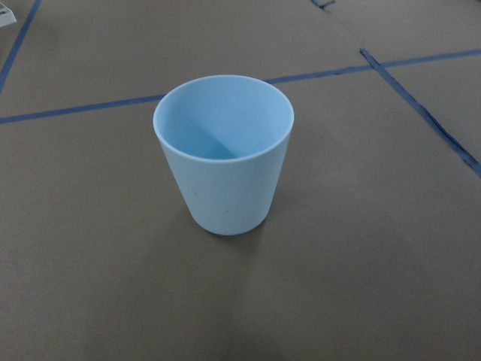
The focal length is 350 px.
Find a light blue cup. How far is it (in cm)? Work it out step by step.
Position in the image: (222, 127)
Endpoints: (205, 77), (264, 217)
Apparent size = √((264 − 205)² + (217 − 77)²) = 152 px
Physical size ≈ 10.1 cm
Depth = focal length × physical size ÷ apparent size = 350 × 10.1 ÷ 152 = 23.3 cm
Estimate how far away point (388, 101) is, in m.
0.341
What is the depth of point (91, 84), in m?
0.371
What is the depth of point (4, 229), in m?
0.249
